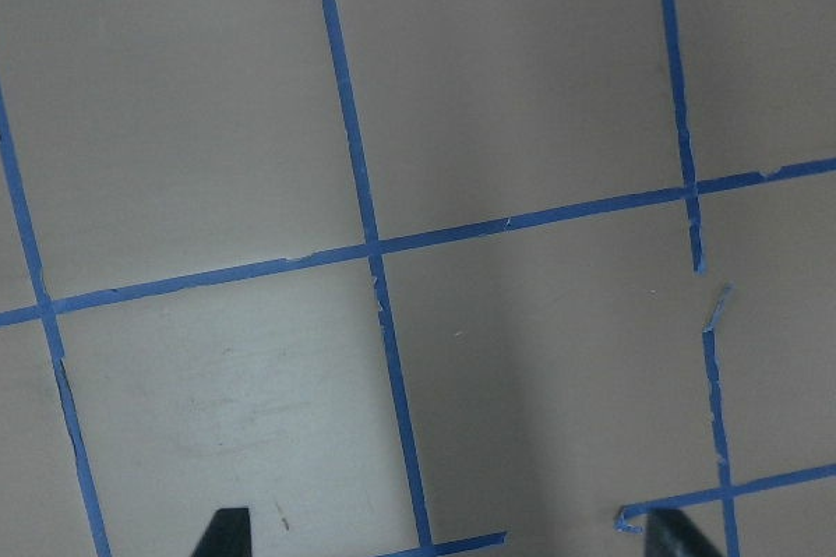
- Distance and direction, both horizontal and vertical, from the gripper's aim to the blue tape grid at (x=46, y=309)?
A) 10.5 inches right; 0.4 inches up B) 10.5 inches left; 0.4 inches up
- B) 10.5 inches left; 0.4 inches up
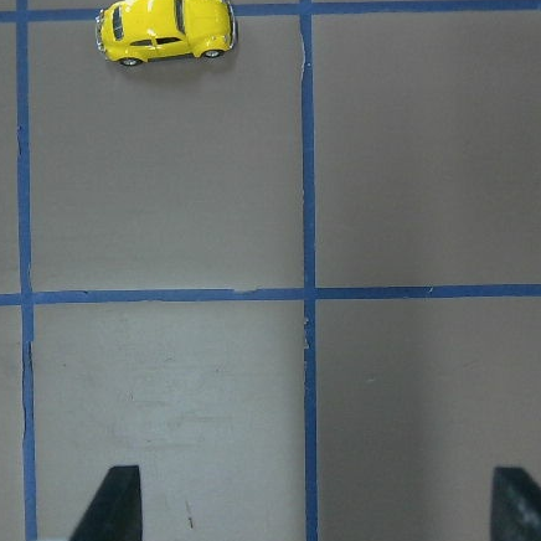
- Distance and direction, both horizontal and vertical, from the gripper's aim to the yellow beetle car?
A) 4.4 inches left; 8.4 inches up B) 4.4 inches right; 8.4 inches down C) 4.4 inches right; 8.4 inches up D) 4.4 inches left; 8.4 inches down
- A) 4.4 inches left; 8.4 inches up
